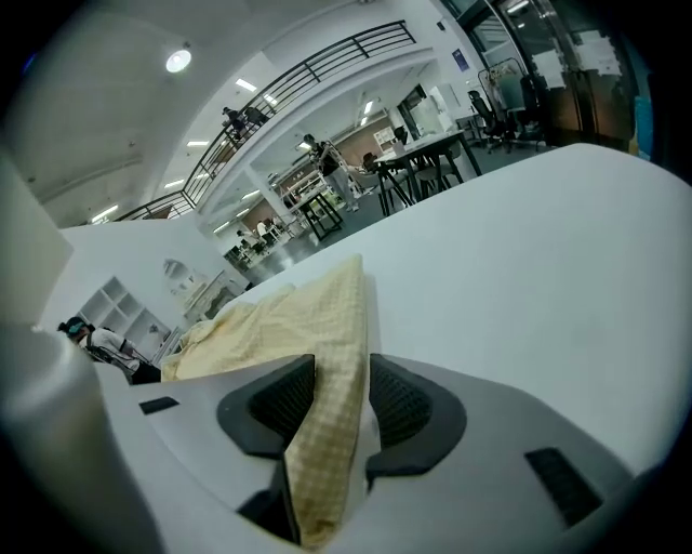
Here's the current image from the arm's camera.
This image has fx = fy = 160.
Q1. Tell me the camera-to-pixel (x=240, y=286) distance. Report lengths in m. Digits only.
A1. 2.99

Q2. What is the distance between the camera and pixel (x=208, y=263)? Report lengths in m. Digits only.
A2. 2.74

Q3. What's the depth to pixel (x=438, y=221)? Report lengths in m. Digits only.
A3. 0.19

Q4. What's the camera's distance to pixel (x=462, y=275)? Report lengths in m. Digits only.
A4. 0.12

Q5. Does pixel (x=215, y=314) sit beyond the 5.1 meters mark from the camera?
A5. nope

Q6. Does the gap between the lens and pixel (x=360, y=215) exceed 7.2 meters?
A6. nope

